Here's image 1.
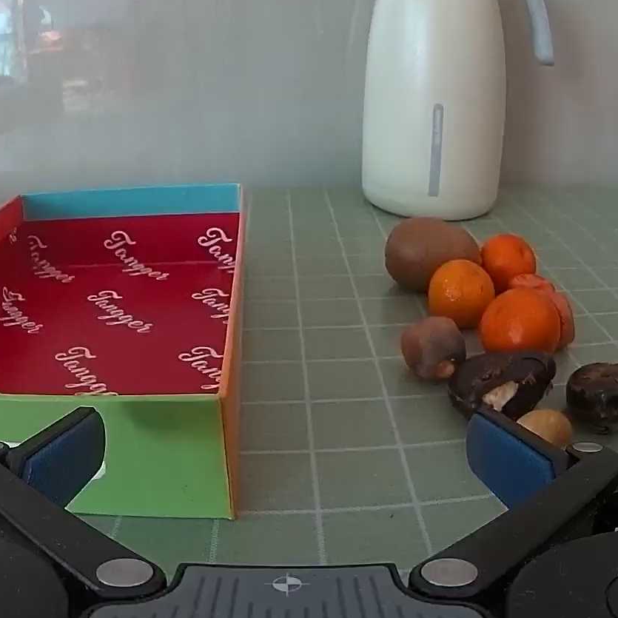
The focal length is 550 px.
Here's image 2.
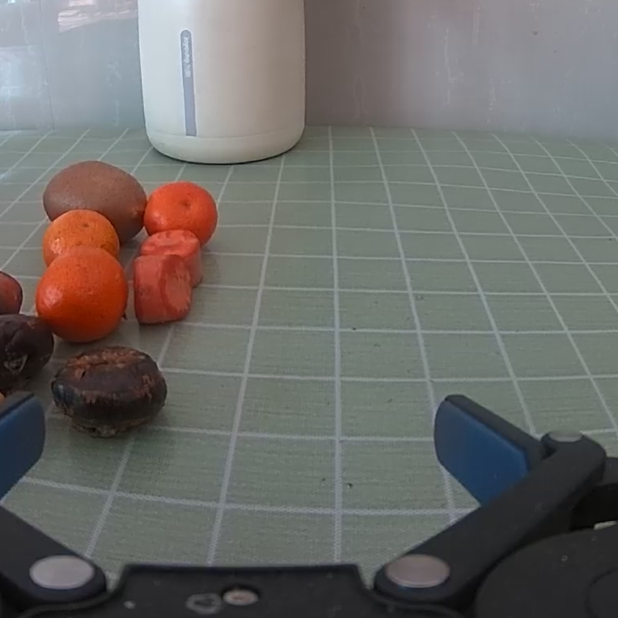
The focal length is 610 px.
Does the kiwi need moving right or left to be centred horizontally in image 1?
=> left
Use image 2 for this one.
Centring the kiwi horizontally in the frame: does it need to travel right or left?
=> right
